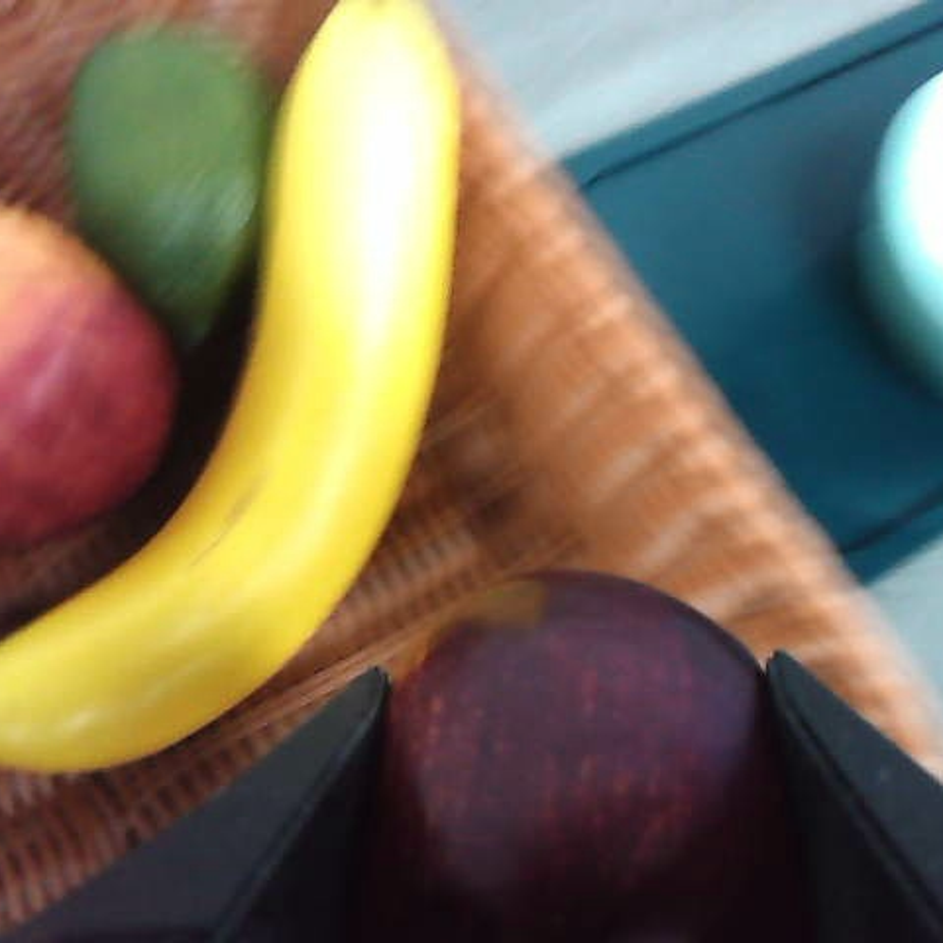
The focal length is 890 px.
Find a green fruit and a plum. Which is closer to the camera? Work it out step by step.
Green fruit: at (169, 169), depth ≈ 21.0 cm
Plum: at (574, 765), depth ≈ 8.9 cm
Compare the depths: 8.9 < 21.0
Closer: plum
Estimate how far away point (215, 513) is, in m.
0.199
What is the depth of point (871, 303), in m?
0.292
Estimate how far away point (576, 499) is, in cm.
24.1
